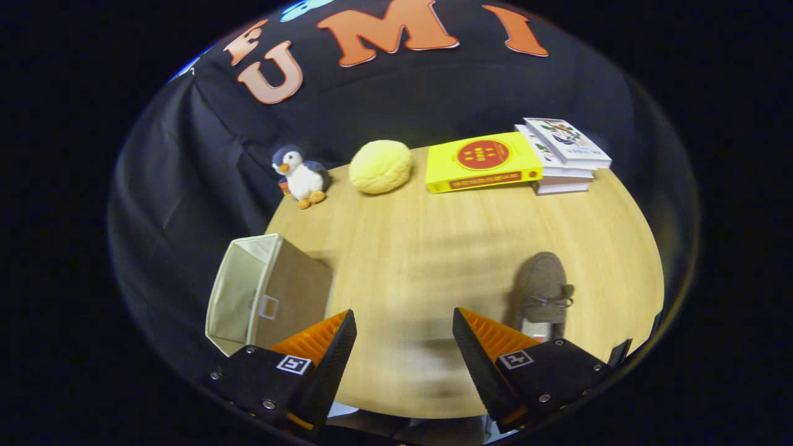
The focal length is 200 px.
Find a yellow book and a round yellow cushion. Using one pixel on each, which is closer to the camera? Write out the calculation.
Yellow book: pixel (491, 160), depth ≈ 40.6 cm
Round yellow cushion: pixel (381, 165), depth ≈ 45.0 cm
Comparison: 40.6 < 45.0
Closer: yellow book
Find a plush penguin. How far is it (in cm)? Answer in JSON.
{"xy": [306, 175], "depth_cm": 55.7}
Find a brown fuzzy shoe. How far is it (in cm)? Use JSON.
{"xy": [543, 287], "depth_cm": 22.1}
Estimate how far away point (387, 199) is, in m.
0.51
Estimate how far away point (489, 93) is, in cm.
42.8
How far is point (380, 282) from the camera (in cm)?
37.9
